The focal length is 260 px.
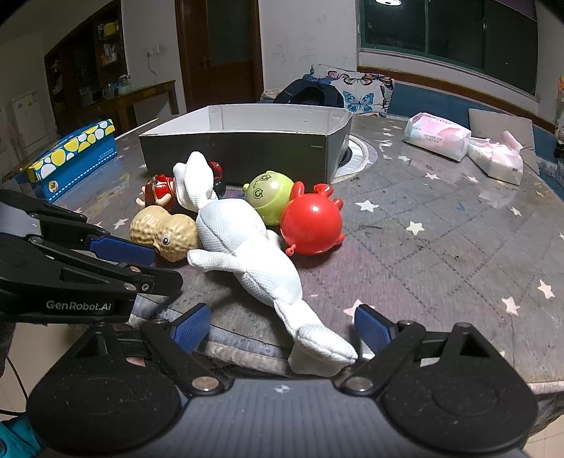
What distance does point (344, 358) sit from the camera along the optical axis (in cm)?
12.1

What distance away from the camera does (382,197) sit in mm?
296

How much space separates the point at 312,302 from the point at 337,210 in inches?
2.98

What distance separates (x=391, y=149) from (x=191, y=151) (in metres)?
0.34

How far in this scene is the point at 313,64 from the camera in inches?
62.62

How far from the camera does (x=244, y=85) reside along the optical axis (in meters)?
2.03

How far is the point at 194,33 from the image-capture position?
1753 mm

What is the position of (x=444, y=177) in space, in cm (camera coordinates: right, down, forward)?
(24.8, -10.5, 34.2)

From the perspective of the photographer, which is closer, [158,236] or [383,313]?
[383,313]

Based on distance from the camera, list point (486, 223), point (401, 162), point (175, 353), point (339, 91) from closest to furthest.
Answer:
point (175, 353) < point (486, 223) < point (401, 162) < point (339, 91)

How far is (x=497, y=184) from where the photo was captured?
1.098 feet

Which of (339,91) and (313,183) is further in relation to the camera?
(339,91)

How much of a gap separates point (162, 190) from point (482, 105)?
225.3 centimetres

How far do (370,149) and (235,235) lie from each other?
34.3 centimetres

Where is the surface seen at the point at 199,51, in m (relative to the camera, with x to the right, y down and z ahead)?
(-0.806, -1.839, 1.900)

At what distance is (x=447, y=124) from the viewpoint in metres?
0.39

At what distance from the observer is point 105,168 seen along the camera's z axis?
447 millimetres

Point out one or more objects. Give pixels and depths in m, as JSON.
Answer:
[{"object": "red round toy", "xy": [312, 225], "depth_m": 0.196}, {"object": "white plush animal", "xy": [246, 247], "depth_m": 0.177}, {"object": "green round toy", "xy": [270, 193], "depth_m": 0.224}, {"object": "peanut toy", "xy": [165, 232], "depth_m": 0.203}, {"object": "red-dressed doll", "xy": [158, 189], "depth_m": 0.249}]
